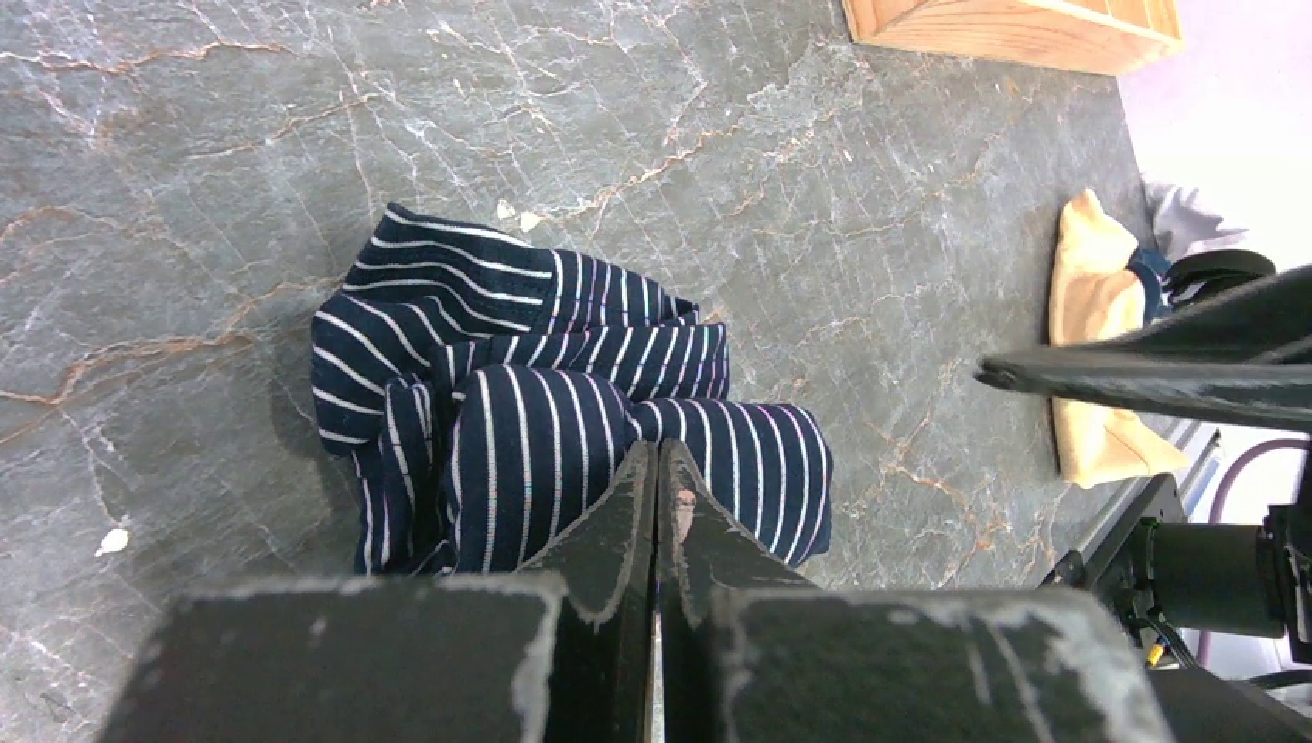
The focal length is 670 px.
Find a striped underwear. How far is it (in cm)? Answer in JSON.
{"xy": [512, 356], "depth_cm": 14.9}
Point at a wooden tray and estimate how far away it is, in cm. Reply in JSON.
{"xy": [1100, 37], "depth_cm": 42.1}
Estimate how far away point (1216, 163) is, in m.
0.570
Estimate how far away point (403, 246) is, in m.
0.143
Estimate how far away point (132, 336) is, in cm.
12.0
